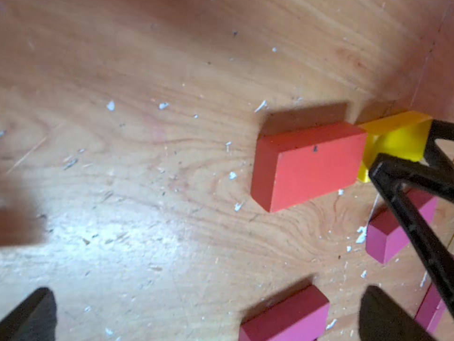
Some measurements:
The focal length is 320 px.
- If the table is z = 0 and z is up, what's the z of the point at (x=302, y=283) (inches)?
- About 0.0 in.
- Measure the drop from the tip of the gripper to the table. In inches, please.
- About 1.6 in.
